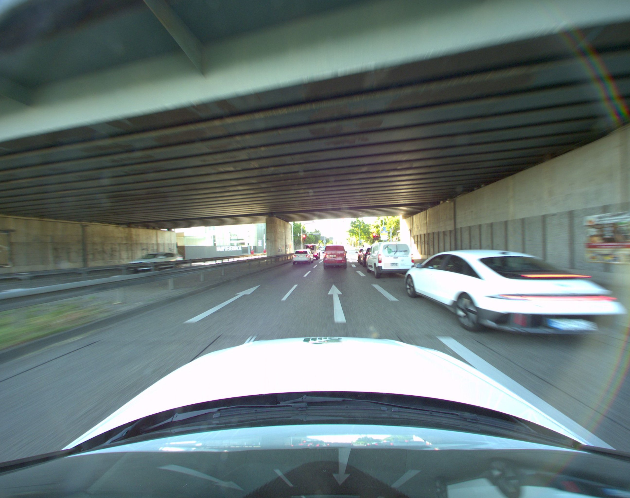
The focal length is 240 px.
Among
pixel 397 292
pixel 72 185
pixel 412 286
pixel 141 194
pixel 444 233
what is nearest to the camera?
pixel 412 286

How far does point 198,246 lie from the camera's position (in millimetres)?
44807

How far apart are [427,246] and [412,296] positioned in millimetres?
16379

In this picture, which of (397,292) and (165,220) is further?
(165,220)

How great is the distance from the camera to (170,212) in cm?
2149

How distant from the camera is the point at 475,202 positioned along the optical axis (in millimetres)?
13990

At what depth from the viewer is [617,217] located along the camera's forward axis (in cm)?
684

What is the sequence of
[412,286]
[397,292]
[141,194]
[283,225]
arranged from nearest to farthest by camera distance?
[412,286], [397,292], [141,194], [283,225]

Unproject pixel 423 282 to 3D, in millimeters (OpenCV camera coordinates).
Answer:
(2785, 935, 6322)

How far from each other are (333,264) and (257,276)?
19.7ft

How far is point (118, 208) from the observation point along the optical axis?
1852cm

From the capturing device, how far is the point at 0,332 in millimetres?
3884

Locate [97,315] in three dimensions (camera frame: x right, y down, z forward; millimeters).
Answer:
(-4810, 1460, 5105)

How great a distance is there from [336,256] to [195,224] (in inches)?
960

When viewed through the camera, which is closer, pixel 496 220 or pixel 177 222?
pixel 496 220

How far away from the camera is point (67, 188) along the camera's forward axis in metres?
12.4

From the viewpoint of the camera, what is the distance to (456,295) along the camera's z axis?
4.85m

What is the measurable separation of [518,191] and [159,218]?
30.5 meters

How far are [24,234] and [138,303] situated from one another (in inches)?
955

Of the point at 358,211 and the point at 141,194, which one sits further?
the point at 358,211

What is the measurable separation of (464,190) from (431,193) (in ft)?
6.78

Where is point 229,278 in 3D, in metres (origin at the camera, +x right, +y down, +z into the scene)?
(-4.36, 1.47, 11.39)

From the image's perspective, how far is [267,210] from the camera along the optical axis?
2202cm
